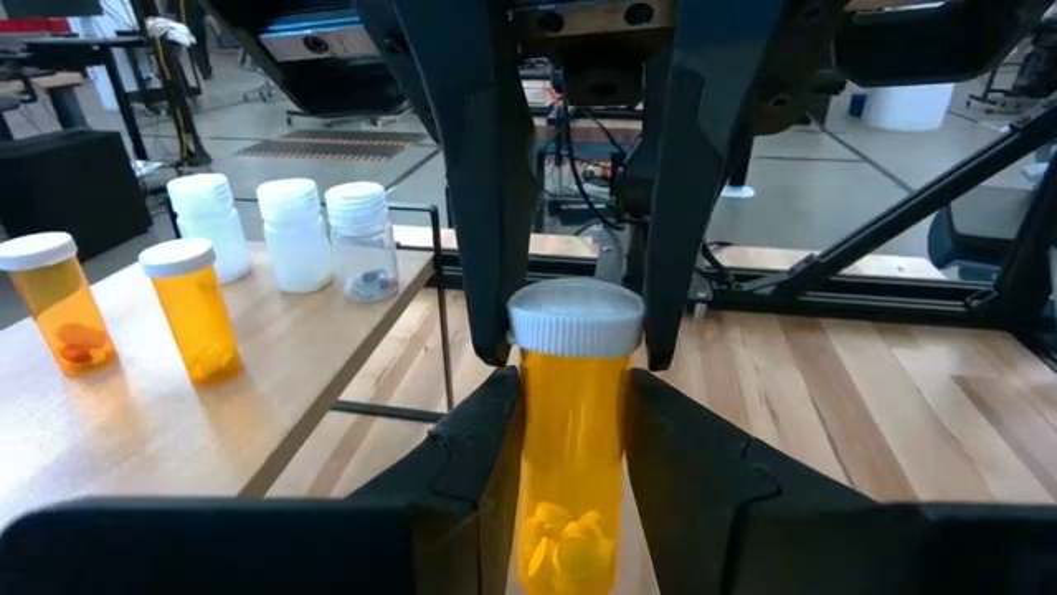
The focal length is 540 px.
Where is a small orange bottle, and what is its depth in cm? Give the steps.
Position in the image: (38, 257)
Endpoints: (30, 236), (81, 372)
Span in the image = sqrt((81 - 30)^2 + (372 - 236)^2) = 145 px
Real span: about 6.4 cm
Distance = focal length * real span / span in the image = 540 * 6.4 / 145 = 23.8 cm
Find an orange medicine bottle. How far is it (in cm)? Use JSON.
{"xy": [573, 314], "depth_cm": 9.7}
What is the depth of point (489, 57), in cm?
9.8
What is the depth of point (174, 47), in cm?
380.8
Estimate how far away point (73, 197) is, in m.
2.60
